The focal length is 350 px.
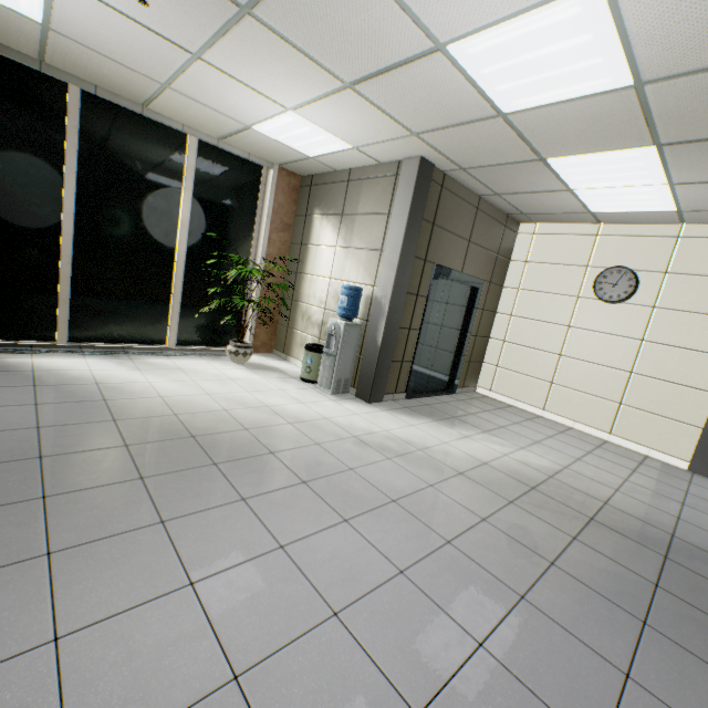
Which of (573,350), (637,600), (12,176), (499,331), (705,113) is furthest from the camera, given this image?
(499,331)

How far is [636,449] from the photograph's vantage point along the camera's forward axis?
5.28 m

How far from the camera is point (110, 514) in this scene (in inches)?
79.9

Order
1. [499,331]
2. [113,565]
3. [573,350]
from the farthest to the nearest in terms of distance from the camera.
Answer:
1. [499,331]
2. [573,350]
3. [113,565]

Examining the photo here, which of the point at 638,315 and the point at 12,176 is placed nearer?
the point at 12,176

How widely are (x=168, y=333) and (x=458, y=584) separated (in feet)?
17.7

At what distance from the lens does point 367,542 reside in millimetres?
2225

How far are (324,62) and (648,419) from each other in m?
6.12

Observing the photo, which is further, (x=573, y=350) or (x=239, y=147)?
(x=573, y=350)

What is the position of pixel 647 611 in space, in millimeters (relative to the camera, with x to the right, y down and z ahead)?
(1758, 1540, 2119)

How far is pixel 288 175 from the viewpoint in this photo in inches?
244

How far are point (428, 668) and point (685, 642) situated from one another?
5.16 ft

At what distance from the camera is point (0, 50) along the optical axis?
12.3 ft

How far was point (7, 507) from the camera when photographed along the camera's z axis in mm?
1939

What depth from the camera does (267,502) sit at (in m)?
2.41

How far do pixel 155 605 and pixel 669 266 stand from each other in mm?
6852

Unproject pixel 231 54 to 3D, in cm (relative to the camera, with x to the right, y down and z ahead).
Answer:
(-107, -262, 310)

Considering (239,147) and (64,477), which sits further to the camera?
(239,147)

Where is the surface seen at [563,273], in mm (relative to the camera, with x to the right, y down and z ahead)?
(3581, -1370, 6047)

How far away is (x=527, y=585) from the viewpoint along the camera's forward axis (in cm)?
213

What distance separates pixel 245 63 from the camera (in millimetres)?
3189

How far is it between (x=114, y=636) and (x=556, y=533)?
286 centimetres

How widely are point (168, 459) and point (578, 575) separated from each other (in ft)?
9.72
